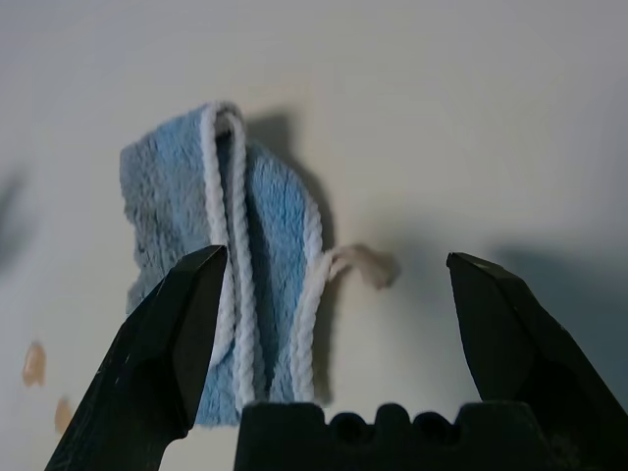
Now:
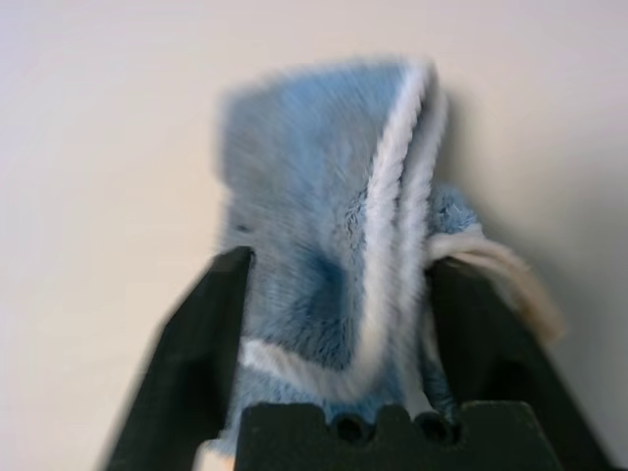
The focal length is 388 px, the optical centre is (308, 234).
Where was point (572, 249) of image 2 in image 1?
[566, 126]
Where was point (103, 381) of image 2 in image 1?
hidden
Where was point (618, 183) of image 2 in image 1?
[600, 34]
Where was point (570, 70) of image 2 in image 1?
out of view
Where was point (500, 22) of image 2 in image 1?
out of view
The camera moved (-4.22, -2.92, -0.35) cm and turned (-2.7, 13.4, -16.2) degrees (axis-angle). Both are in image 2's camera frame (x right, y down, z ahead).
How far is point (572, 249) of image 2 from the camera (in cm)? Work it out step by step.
In image 1: (566, 126)
Lens distortion: small
Without the rotation = (566, 126) rotated by (2.7, -13.4, 16.2) degrees = (473, 177)
Parallax in x = 473 − 572 = -99 px
Pixels from centre = 473 − 308 = 165 px
Depth = (focal length × move right − pixels from centre × move ahead) ÷ parallax = (388 × (-4.22) − 165 × (-0.35)) ÷ (-99) = (-1637.36 − (-57.75)) ÷ (-99) = -1579.61 ÷ (-99) = 16.0 cm
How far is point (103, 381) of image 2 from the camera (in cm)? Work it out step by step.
In image 1: hidden, so can't triangulate
Depth ≈ 20.3 cm
